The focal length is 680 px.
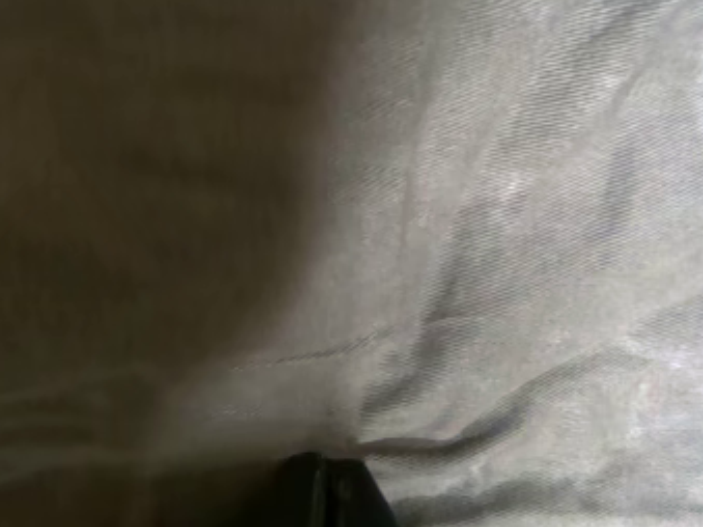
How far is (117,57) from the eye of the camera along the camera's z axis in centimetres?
7.3

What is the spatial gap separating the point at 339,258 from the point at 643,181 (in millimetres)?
41

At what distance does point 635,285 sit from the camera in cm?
9.3

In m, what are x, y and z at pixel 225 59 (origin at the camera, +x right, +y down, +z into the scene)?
(-0.014, -0.023, 0.075)

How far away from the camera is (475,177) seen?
0.277 ft

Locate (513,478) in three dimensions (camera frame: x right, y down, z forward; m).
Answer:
(0.024, 0.032, 0.101)

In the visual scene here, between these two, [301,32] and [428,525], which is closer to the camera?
[301,32]

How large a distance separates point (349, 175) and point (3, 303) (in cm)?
4.5

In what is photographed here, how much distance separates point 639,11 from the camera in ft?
0.263

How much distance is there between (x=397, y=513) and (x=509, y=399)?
2.4 cm

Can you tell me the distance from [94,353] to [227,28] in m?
0.043

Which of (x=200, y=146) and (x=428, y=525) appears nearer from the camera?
(x=200, y=146)

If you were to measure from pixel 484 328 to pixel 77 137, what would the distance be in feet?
0.186

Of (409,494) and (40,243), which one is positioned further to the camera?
(409,494)

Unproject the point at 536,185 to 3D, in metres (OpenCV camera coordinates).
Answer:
(0.023, -0.010, 0.086)

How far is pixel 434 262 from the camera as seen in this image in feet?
0.287

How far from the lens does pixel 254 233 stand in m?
0.082

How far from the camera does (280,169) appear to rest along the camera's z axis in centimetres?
8.0

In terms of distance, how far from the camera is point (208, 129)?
77mm

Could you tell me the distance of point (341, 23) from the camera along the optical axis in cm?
7.5

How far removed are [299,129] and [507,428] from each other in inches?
2.06
